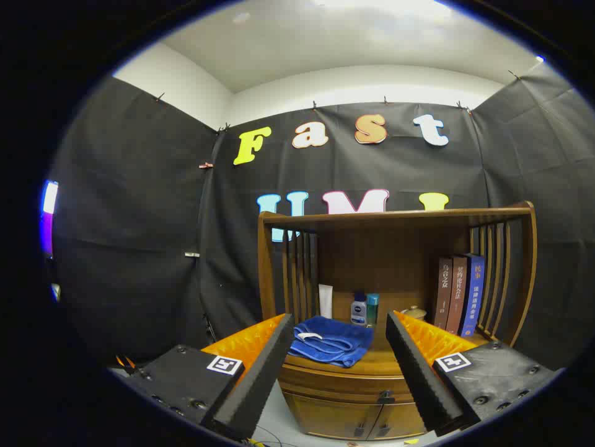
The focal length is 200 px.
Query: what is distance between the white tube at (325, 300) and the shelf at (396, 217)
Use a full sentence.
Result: The 3D distance between the white tube at (325, 300) and the shelf at (396, 217) comes to 417 mm.
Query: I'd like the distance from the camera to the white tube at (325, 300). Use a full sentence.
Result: The photo places the white tube at (325, 300) at a depth of 598 mm.
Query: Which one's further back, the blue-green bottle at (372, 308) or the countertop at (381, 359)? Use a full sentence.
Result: Depth comparison of the blue-green bottle at (372, 308) and the countertop at (381, 359): the farther is the blue-green bottle.
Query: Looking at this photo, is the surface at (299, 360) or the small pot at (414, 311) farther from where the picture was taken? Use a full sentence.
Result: Of the surface at (299, 360) and the small pot at (414, 311), the one sitting further away is the small pot at (414, 311).
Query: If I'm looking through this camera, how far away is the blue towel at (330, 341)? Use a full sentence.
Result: In camera coordinates, the blue towel at (330, 341) has a depth of 393 mm.
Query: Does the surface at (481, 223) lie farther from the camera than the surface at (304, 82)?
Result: Nope
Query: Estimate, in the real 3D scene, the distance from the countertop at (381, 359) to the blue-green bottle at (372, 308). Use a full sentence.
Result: The segment joining the countertop at (381, 359) and the blue-green bottle at (372, 308) has a length of 209 mm.
